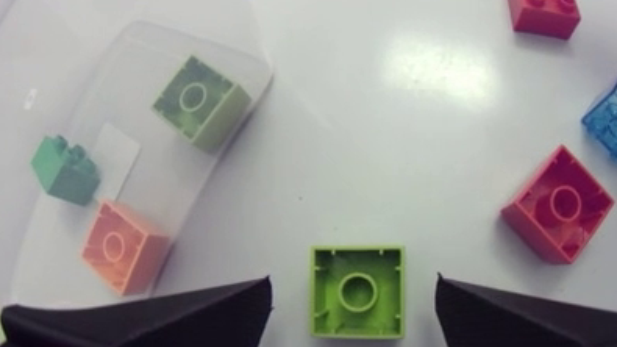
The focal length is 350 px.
Depth of the lime green duplo brick at column 358, row 274 from the viewer? I need it in meters.
Answer:
0.115
Is the lime green duplo brick at column 358, row 274 more than 0.061 m in width? Write 1 for yes and 0 for no.
Answer:
0
